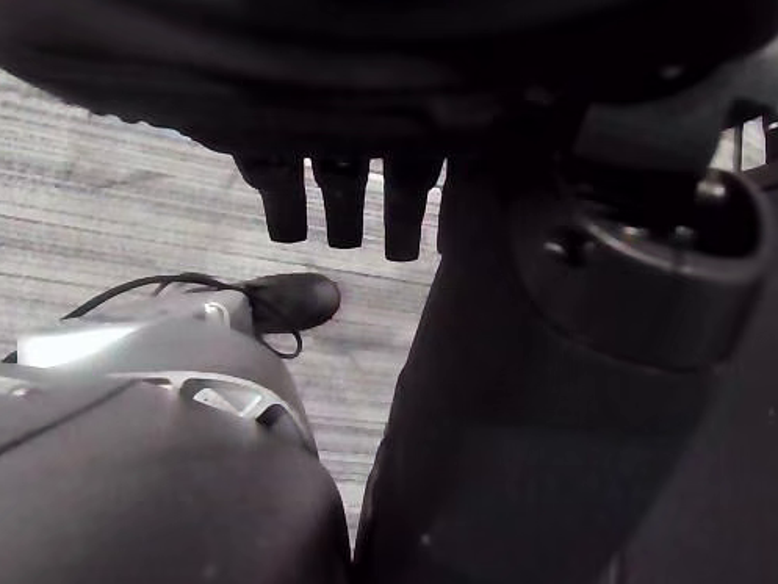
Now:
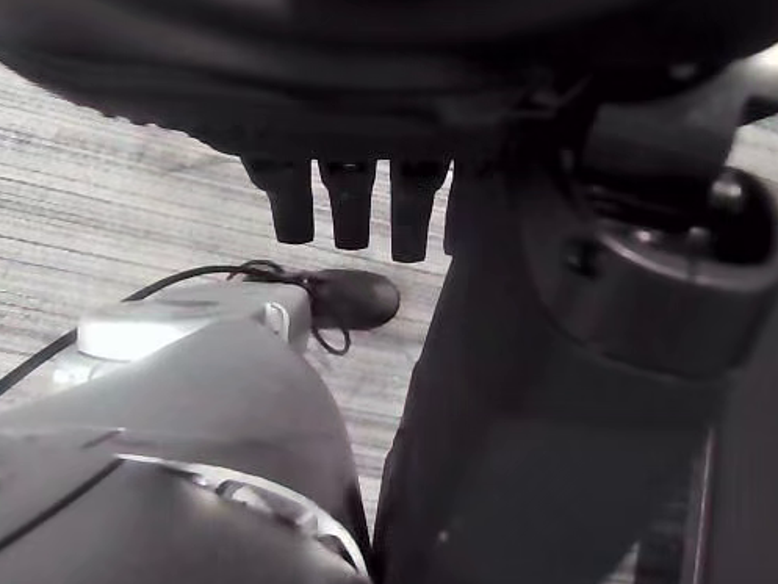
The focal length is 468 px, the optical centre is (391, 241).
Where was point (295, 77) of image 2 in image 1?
on the gripper
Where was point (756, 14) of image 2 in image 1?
on the gripper
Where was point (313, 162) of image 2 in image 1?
on the gripper
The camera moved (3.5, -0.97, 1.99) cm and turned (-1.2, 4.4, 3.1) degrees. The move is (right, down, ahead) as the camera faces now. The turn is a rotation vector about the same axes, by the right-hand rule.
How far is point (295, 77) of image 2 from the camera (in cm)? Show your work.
Match in image 1: it moves with the camera, so can't triangulate
Depth by eye ≈ 5.1 cm
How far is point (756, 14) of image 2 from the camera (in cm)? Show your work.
Match in image 1: it moves with the camera, so can't triangulate
Depth by eye ≈ 5.1 cm
